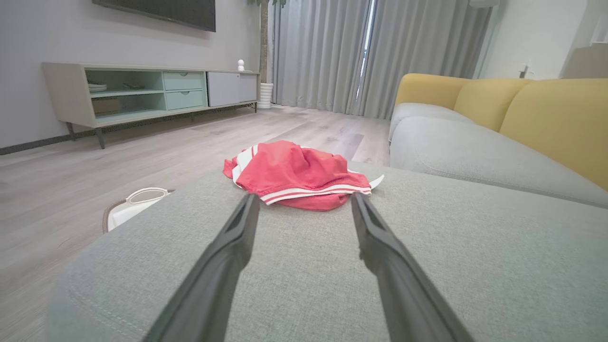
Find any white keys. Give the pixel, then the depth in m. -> White keys not visible
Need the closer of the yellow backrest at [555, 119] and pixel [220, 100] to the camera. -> yellow backrest at [555, 119]
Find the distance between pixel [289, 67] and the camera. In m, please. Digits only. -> 3.8
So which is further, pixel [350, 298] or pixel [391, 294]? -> pixel [350, 298]
